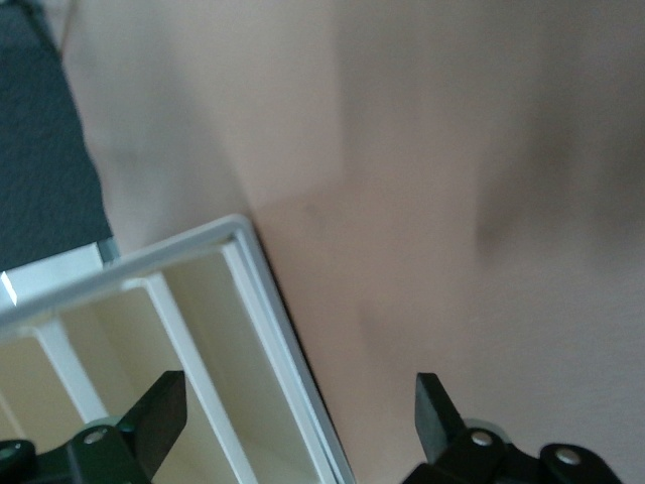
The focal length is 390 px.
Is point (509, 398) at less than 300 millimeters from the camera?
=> yes
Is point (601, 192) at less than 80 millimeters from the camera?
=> no
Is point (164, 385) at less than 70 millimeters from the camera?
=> no
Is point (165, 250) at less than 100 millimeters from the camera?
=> no
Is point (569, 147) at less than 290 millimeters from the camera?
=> yes
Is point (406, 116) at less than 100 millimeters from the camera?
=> no
